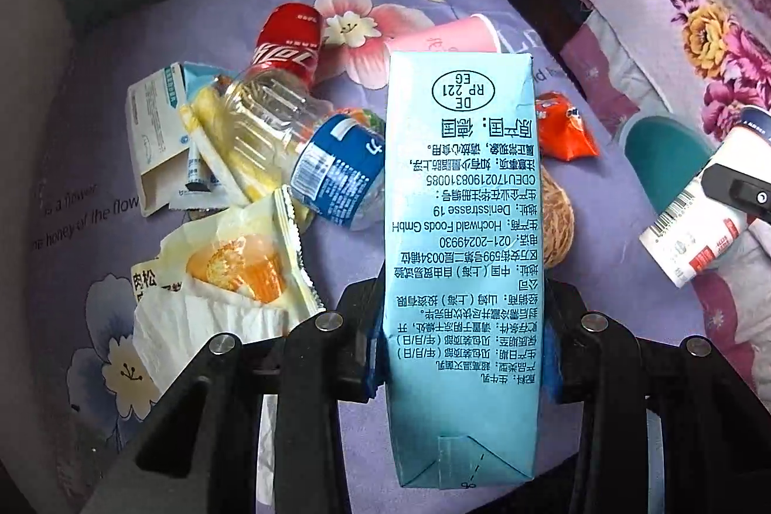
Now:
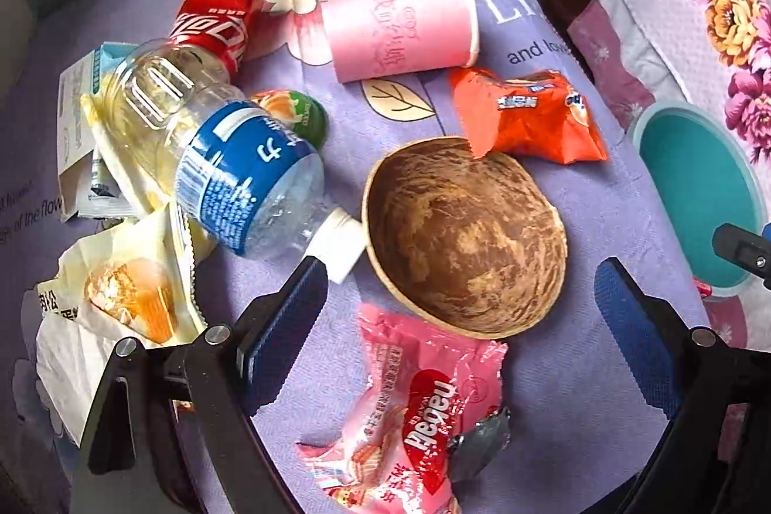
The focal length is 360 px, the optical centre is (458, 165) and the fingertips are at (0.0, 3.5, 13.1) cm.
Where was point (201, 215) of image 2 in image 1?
[318, 194]
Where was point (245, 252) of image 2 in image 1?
[351, 221]
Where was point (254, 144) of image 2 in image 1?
[363, 142]
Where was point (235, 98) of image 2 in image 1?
[334, 111]
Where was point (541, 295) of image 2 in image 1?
[558, 248]
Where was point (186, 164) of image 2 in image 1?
[308, 157]
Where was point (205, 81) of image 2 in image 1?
[309, 98]
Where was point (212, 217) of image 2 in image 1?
[330, 195]
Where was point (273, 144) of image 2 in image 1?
[376, 143]
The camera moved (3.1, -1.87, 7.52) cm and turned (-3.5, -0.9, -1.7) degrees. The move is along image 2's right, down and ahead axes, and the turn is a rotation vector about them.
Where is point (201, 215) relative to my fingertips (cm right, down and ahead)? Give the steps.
Match in image 1: (318, 194)
Lens distortion: too large to triangulate
Estimated depth ≈ 12.5 cm
Right of the camera ≈ -11.1 cm
Down from the camera ≈ 2.1 cm
Offset = (right, down, depth) - fingertips = (-11.1, 2.1, 12.5) - (0.0, 3.5, 13.1) = (-11.1, -1.4, -0.6) cm
Between the fingers? no
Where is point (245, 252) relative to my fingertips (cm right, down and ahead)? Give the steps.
Match in image 1: (351, 221)
Lens distortion: too large to triangulate
Estimated depth ≈ 13.1 cm
Right of the camera ≈ -9.1 cm
Down from the camera ≈ 3.7 cm
Offset = (right, down, depth) - fingertips = (-9.1, 3.7, 13.1) - (0.0, 3.5, 13.1) = (-9.1, 0.2, 0.0) cm
Between the fingers? no
